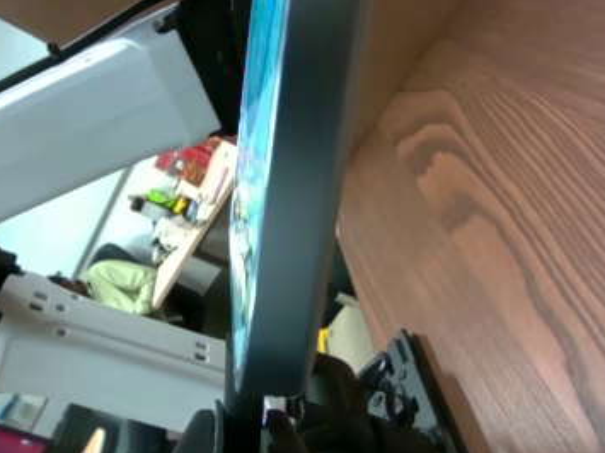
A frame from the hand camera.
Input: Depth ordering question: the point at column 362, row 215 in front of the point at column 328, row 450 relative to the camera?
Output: no
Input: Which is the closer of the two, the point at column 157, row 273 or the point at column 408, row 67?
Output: point at column 408, row 67
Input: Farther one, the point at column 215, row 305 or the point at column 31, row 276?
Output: point at column 215, row 305
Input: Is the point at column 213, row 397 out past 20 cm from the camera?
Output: yes
